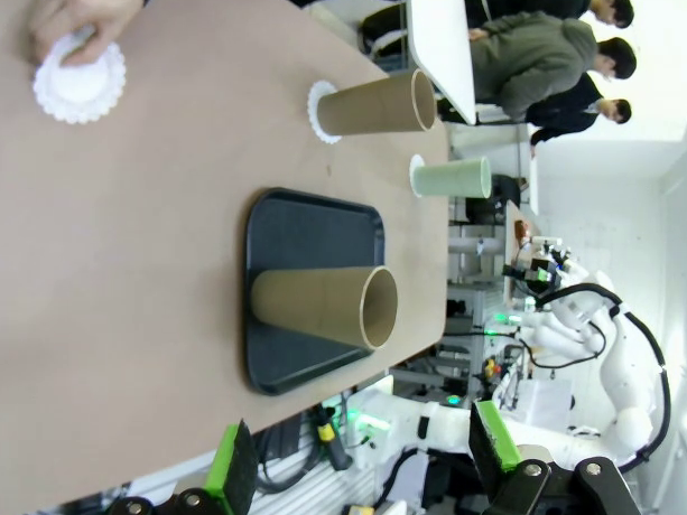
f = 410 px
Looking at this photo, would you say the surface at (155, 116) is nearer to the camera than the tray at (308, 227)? Yep.
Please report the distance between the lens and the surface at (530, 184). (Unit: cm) 303.5 cm.
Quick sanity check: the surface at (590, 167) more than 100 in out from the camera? Yep.
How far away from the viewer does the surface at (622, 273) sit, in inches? 146.3 in.
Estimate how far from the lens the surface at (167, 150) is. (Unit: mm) 368 mm.
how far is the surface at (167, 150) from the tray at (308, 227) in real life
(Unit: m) 0.241 m.
